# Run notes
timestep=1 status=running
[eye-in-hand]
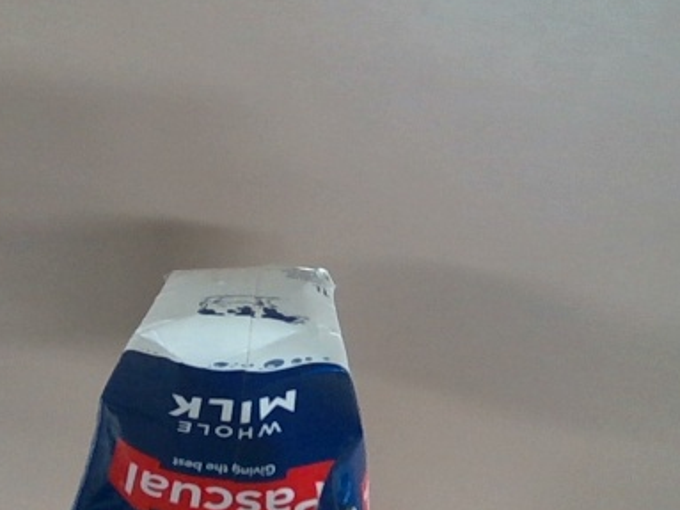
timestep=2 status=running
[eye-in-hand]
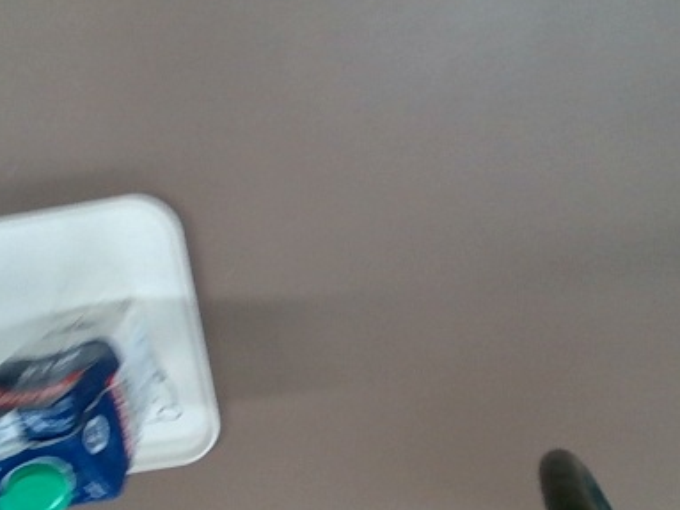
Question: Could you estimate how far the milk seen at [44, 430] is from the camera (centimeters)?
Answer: 32.2

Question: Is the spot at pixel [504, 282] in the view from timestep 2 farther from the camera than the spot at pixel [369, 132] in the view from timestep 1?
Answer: yes

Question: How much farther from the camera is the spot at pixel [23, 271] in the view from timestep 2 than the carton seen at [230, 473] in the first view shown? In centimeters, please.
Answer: 36.4

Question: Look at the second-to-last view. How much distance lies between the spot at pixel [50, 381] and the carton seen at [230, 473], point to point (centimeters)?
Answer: 38.9

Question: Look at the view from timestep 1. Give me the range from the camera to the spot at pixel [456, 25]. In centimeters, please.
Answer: 41.9

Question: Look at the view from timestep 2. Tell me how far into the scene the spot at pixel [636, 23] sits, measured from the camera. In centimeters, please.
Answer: 51.8

